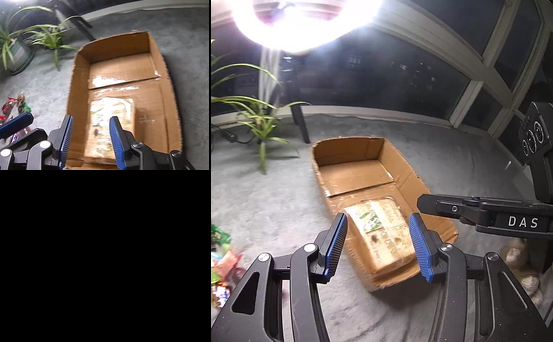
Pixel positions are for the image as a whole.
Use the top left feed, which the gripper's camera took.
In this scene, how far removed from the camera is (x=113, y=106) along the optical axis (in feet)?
0.73

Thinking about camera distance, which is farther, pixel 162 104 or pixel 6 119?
pixel 6 119

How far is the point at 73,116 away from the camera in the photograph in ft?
0.76

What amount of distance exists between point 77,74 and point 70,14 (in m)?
0.18

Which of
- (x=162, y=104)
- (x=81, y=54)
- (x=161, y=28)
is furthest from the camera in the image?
(x=161, y=28)

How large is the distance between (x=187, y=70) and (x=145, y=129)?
0.16 meters

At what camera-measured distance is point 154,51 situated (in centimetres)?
25.8

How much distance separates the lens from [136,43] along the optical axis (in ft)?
0.94

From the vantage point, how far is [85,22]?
418mm

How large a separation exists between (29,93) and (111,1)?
440mm

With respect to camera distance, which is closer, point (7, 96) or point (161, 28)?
point (161, 28)

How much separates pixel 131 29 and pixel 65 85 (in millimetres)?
254

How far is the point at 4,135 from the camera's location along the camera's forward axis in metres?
0.12

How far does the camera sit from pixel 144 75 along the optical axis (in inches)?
10.84

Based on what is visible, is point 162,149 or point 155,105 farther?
point 155,105

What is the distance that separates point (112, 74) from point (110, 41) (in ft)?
0.25

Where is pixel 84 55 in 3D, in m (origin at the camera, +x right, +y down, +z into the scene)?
(-0.047, -0.071, 0.312)

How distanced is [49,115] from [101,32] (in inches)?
11.72

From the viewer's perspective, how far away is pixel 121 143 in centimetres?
8.1

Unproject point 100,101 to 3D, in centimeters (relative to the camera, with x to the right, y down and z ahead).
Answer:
(-0.6, 2.8, 23.7)

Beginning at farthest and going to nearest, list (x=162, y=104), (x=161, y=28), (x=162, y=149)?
(x=161, y=28) > (x=162, y=104) > (x=162, y=149)

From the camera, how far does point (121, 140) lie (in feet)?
0.28

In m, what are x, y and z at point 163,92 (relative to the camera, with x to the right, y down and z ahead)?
(0.111, 0.014, 0.232)
